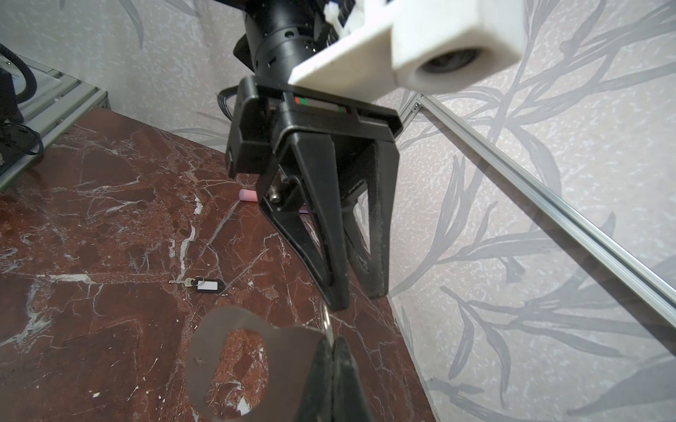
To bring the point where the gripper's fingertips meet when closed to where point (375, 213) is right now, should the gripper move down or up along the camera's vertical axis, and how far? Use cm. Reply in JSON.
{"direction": "up", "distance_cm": 5.0}

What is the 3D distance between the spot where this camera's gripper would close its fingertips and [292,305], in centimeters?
38.4

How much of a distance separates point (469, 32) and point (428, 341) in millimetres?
611

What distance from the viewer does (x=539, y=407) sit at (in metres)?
0.38

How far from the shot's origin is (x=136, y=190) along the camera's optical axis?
0.43m

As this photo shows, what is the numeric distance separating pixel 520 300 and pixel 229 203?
608 millimetres

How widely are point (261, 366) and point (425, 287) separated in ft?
1.35

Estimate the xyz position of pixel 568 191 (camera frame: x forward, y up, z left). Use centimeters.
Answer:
(41.1, 3.4, -41.4)

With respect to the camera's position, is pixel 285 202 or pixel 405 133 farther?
pixel 405 133

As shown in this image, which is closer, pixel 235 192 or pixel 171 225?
pixel 171 225

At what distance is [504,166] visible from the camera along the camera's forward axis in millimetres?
475

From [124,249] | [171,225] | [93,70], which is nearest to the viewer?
[124,249]

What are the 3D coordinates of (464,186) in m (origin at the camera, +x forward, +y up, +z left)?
(0.566, 0.059, -0.321)

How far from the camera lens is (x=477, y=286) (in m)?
0.49

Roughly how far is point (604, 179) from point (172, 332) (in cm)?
68.7

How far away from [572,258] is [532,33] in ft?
1.50

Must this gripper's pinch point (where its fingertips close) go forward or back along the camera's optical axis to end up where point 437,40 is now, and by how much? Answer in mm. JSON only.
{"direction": "back", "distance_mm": 26}

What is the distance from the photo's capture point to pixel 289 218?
0.14m

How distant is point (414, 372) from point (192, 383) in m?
0.43

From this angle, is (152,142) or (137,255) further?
(152,142)

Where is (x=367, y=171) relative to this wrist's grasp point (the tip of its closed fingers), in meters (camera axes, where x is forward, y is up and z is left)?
(0.041, 0.072, -0.023)

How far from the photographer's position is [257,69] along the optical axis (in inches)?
6.20

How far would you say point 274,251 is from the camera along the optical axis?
0.52 meters

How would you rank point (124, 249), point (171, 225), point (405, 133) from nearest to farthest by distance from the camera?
point (124, 249)
point (171, 225)
point (405, 133)

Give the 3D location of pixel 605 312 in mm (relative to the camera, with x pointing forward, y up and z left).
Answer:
(347, -136, -405)

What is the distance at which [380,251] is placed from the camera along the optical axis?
12.7 cm

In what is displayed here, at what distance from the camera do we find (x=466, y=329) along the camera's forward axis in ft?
1.61
